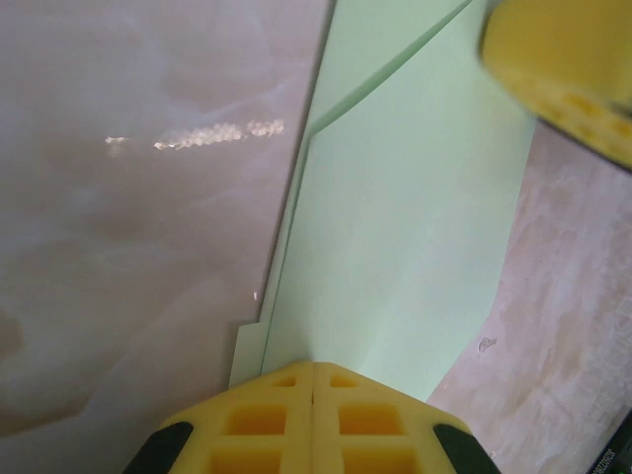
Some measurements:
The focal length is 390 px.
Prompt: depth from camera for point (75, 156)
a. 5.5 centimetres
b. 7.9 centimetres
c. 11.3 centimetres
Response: a

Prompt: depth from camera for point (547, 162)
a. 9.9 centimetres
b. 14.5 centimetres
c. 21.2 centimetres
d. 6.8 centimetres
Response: b

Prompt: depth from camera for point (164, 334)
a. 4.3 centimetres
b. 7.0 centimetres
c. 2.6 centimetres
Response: b

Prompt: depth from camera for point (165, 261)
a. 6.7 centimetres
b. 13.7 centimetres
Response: a

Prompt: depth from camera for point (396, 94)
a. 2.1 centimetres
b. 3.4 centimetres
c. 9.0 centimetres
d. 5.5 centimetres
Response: c

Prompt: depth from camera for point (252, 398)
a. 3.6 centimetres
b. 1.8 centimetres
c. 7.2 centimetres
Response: c

